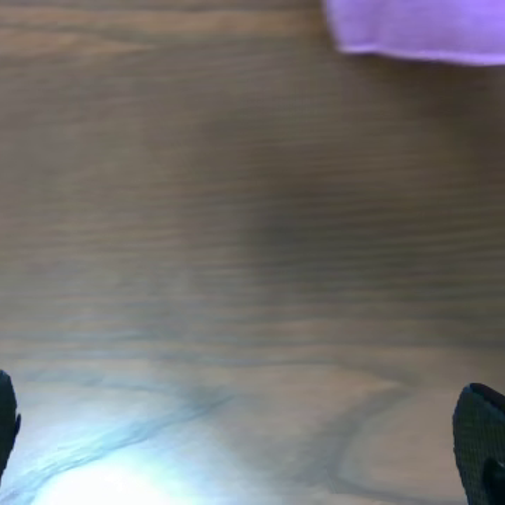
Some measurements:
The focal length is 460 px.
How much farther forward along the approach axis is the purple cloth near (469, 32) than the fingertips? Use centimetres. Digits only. 17.2
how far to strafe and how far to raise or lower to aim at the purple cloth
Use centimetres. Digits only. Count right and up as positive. [11.3, 7.6]
